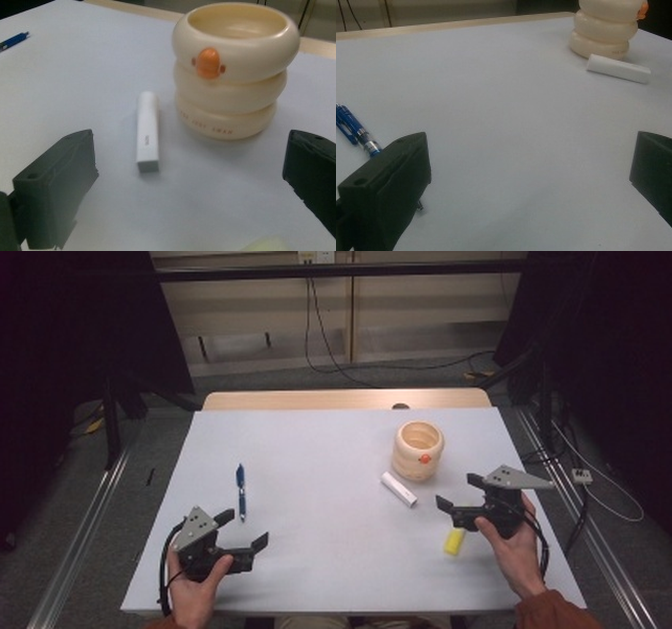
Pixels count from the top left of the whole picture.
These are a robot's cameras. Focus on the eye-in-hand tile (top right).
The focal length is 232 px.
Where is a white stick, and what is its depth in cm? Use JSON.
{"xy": [618, 68], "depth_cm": 34.0}
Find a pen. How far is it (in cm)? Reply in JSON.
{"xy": [355, 130], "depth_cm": 19.9}
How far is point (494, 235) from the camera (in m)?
0.153
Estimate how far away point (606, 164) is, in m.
0.212
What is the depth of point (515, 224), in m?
0.159
